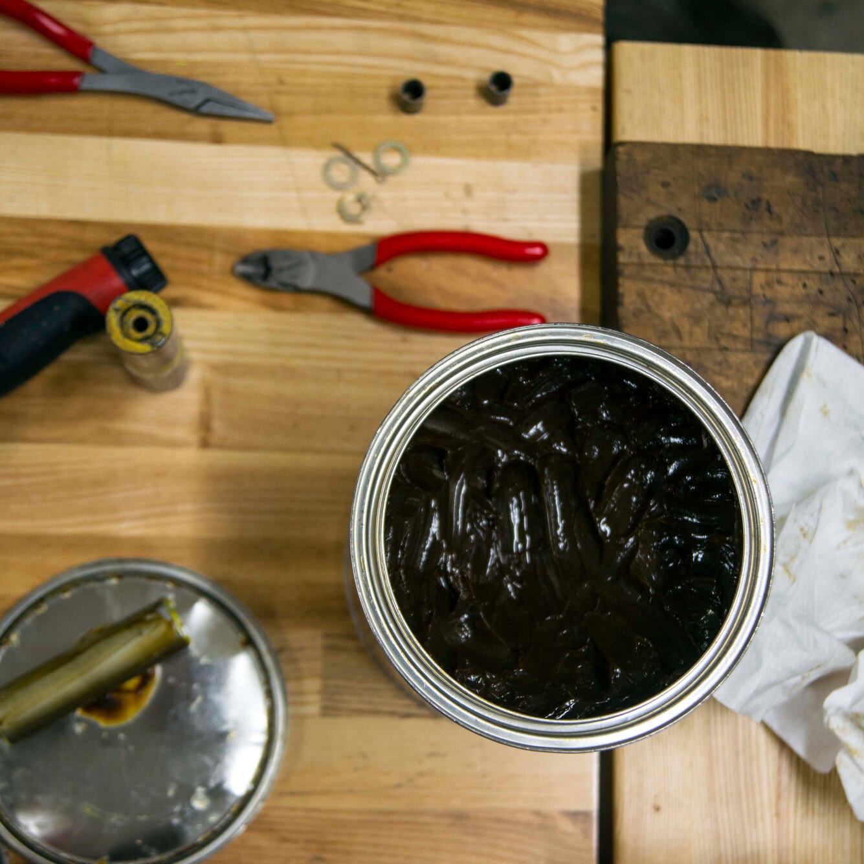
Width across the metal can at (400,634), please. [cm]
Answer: 16.7 cm.
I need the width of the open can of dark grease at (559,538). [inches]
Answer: 7.1 in.
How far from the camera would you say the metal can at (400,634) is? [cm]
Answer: 40.9 cm.
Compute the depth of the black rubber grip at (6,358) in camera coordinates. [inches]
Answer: 20.3 in.
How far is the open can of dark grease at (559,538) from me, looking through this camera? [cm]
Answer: 47.1 cm.
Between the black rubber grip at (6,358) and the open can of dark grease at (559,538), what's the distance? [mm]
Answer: 278 mm.
